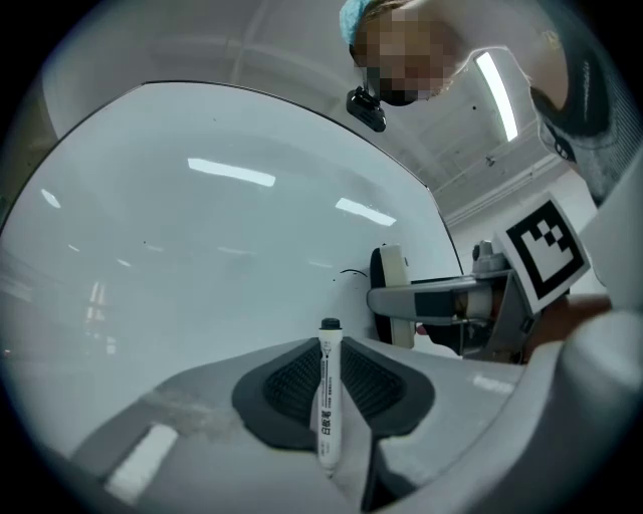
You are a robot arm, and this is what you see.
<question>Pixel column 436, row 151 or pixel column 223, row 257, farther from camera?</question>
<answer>Pixel column 436, row 151.</answer>
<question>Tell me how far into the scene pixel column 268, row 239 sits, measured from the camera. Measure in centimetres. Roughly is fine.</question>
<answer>About 15 centimetres.</answer>
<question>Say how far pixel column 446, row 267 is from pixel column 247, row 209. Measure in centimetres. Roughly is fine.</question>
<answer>About 50 centimetres.</answer>
